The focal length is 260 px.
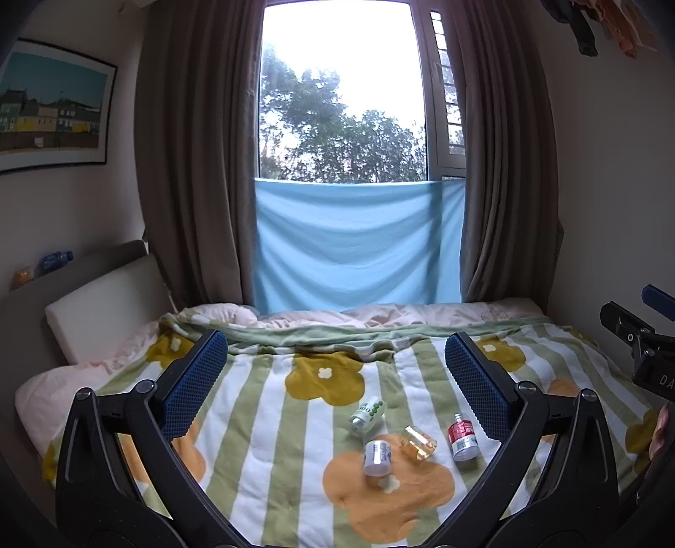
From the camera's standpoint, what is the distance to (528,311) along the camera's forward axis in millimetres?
1026

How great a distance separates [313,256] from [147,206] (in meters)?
0.888

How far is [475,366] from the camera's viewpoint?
8.4 centimetres

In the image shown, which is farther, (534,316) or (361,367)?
(534,316)

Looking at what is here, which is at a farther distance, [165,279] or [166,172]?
[165,279]

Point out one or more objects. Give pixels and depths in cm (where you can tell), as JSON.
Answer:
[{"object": "striped flowered blanket", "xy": [270, 422], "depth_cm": 61.9}, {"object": "padded headboard", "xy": [28, 320]}, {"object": "clear amber cup", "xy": [418, 443]}, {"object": "blue cloth", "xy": [355, 240], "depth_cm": 125.1}]

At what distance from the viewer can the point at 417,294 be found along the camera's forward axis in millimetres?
1349

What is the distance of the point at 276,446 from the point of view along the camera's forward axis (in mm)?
542

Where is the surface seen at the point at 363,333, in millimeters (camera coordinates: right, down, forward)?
(106, 271, 967)

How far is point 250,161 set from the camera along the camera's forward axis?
998mm

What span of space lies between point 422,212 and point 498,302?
2.034ft

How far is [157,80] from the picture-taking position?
0.752 meters

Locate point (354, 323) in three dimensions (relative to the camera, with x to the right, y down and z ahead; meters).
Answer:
(0.075, 0.251, 1.050)

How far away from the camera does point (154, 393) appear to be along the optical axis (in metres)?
0.062

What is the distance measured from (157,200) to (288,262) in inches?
28.81

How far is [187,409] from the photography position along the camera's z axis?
71 millimetres

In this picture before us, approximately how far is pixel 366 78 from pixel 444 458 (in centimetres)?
147.3

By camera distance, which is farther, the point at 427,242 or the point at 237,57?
the point at 427,242
